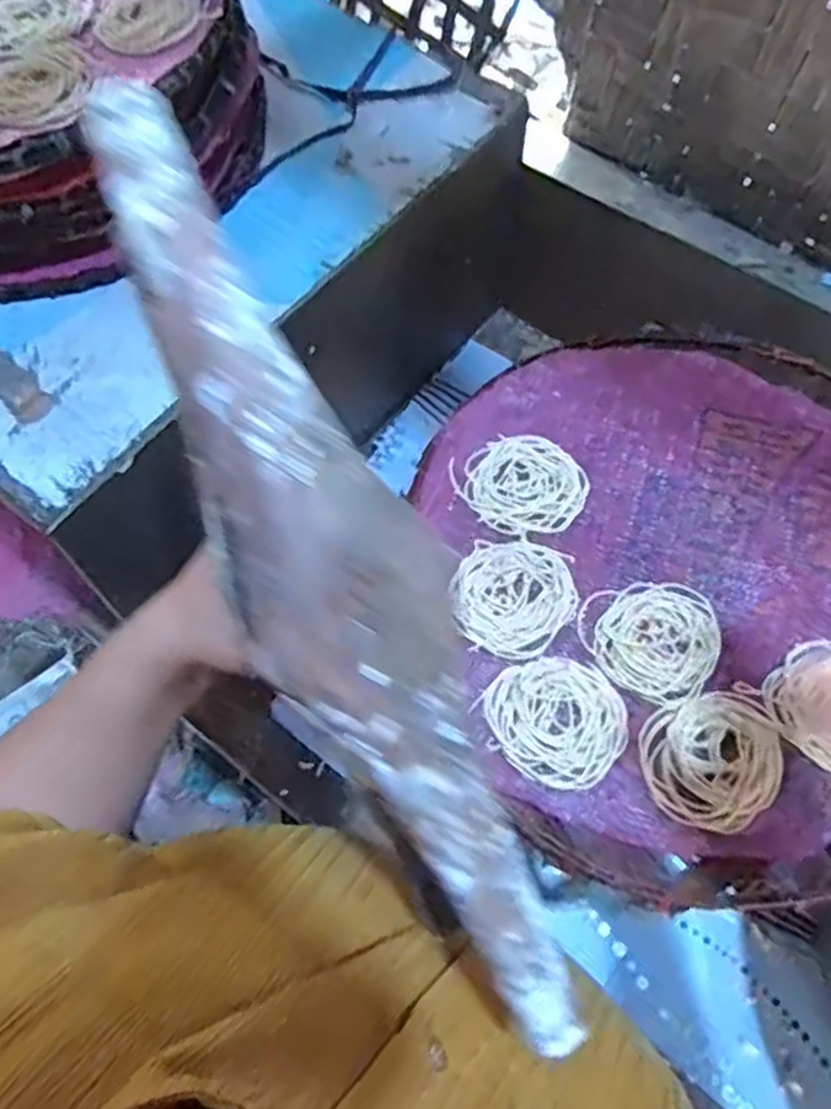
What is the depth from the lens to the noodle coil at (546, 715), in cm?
44.9
